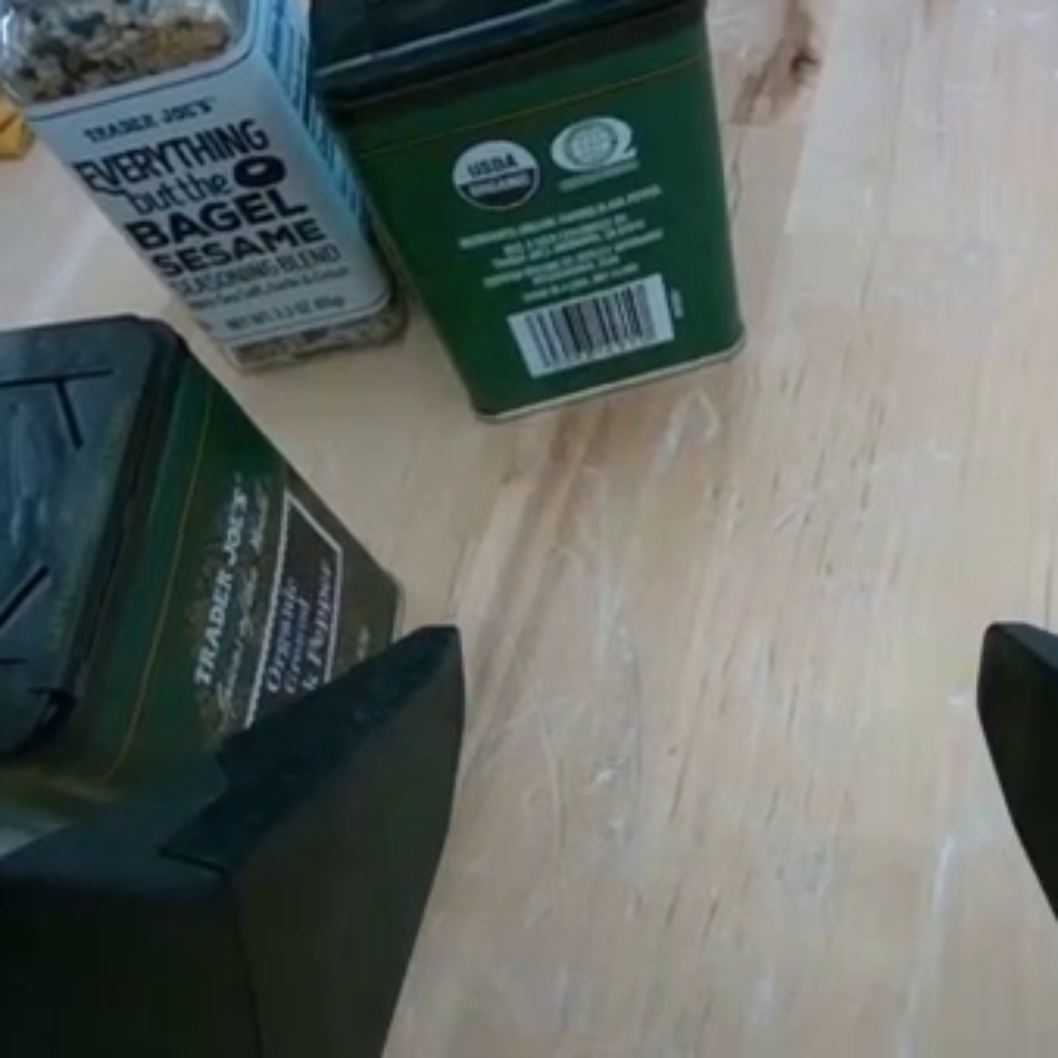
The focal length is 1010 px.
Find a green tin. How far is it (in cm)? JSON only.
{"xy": [513, 45], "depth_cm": 14.1}
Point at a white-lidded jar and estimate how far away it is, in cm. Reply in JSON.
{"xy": [145, 26], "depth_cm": 15.6}
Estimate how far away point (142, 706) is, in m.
0.11
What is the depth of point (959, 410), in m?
0.19
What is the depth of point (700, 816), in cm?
16.5
